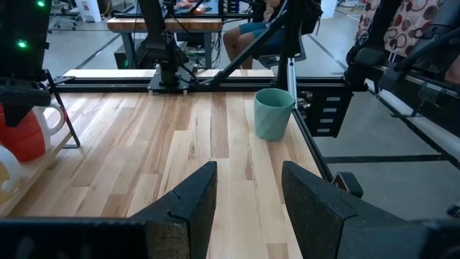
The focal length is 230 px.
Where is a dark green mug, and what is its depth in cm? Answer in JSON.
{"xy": [274, 101], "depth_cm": 56.2}
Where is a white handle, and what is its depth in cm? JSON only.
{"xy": [54, 129], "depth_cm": 43.8}
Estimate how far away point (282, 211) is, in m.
0.40
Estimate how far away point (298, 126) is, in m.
0.61
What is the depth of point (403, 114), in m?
2.34
